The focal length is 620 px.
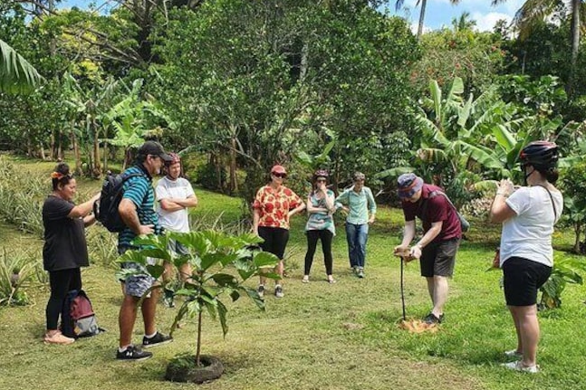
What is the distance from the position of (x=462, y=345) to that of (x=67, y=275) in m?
3.53

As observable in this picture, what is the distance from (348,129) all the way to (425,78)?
5940 mm

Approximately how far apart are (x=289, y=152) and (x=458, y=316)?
8.22m

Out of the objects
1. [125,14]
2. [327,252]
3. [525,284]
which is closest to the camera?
[525,284]

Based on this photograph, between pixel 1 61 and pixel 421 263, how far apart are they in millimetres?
5754

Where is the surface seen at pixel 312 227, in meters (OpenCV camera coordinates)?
(0.27, 0.46, 8.65)

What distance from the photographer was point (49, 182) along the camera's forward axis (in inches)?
623

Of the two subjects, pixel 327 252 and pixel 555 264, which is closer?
pixel 555 264

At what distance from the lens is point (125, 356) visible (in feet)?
16.0

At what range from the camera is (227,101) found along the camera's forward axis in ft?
38.6

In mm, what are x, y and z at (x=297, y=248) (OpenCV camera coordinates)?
(84, 995, 11518)

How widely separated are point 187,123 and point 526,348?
922cm

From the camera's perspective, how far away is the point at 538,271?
14.4 ft

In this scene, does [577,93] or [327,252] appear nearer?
[327,252]

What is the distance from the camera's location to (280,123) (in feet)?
42.1

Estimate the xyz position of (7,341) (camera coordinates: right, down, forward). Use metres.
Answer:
(-2.70, 1.39, 5.85)

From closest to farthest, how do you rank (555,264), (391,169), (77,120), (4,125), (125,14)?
(555,264)
(4,125)
(391,169)
(77,120)
(125,14)

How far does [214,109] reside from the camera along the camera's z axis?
1218 cm

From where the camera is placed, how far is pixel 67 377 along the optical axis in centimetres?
461

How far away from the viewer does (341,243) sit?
12.5 meters

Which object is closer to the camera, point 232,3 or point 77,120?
point 232,3

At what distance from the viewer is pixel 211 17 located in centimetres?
1217

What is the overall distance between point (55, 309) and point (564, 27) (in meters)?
23.6
